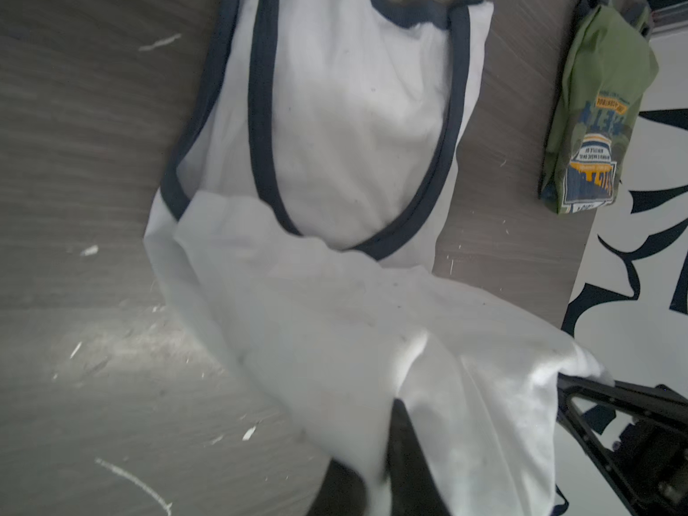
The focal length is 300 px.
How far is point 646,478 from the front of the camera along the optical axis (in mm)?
143

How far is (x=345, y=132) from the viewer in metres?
0.24

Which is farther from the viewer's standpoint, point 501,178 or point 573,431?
point 501,178

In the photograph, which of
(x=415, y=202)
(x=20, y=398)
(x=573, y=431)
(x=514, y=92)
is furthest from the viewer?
(x=514, y=92)

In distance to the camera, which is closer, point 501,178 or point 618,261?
point 501,178

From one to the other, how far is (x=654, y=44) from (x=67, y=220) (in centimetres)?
89.6

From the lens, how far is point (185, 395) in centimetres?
22.8

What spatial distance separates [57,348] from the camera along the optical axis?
0.18m

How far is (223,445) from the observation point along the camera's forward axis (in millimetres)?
254

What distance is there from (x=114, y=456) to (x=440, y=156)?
335 millimetres

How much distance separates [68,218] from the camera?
0.566ft

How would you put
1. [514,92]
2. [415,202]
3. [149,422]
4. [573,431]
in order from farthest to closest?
[514,92] → [415,202] → [149,422] → [573,431]

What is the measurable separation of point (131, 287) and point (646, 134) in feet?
2.68

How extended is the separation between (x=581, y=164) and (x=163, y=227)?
0.50 meters

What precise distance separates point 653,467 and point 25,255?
340mm

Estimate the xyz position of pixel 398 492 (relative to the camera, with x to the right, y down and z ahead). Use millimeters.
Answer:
(12, 46, 62)

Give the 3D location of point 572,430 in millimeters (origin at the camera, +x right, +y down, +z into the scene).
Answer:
(127, 90, 157)

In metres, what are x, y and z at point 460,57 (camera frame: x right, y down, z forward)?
(0.107, -0.172, 0.261)

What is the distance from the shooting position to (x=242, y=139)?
20.3 cm

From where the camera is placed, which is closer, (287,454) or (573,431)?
(573,431)

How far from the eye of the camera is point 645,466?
145 millimetres

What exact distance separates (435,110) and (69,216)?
278 millimetres

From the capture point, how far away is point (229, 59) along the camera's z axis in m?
0.19
